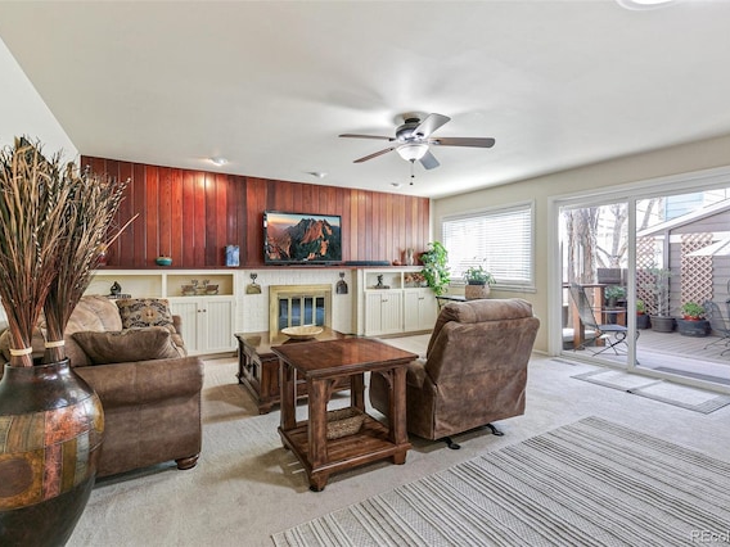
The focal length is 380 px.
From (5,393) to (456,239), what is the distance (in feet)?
20.0

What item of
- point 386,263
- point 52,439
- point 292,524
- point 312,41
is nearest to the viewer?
point 52,439

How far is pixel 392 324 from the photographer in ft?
20.6

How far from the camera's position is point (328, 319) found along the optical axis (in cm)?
582

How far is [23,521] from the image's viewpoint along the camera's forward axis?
1.36m

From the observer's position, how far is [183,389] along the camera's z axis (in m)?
2.10

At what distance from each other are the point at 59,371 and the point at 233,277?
138 inches

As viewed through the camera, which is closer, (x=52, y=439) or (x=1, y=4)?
(x=52, y=439)

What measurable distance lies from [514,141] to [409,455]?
3072 mm

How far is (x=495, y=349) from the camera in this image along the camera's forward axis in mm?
2430

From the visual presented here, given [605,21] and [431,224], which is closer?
[605,21]

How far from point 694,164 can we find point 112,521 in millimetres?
5305

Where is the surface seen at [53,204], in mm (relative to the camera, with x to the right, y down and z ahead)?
(-1305, -288, 1565)

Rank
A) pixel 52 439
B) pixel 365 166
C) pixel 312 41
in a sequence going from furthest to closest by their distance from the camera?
pixel 365 166, pixel 312 41, pixel 52 439

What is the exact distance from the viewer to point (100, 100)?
112 inches

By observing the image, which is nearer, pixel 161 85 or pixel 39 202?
pixel 39 202

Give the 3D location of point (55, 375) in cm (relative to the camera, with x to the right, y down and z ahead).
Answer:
(-128, 42, 155)

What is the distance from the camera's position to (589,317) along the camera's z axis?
4664mm

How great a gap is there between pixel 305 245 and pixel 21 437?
4453mm

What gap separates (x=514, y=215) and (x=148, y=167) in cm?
503

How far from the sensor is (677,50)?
217 centimetres

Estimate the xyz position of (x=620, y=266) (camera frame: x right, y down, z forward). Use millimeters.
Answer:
(2934, -82, 4344)

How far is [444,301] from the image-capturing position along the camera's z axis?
21.9 feet
